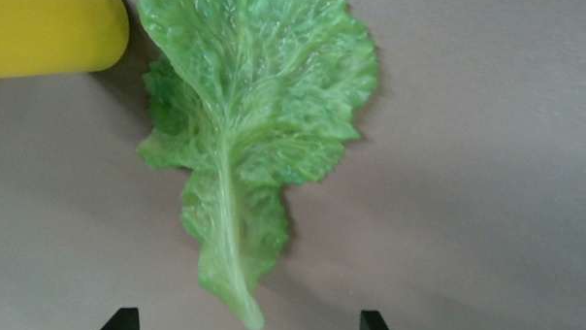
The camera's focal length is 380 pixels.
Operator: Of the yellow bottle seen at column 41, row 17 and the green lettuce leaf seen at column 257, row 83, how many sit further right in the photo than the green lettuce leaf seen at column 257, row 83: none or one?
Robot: none
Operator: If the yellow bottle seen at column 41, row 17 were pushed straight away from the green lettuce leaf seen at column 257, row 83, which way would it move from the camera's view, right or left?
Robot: left
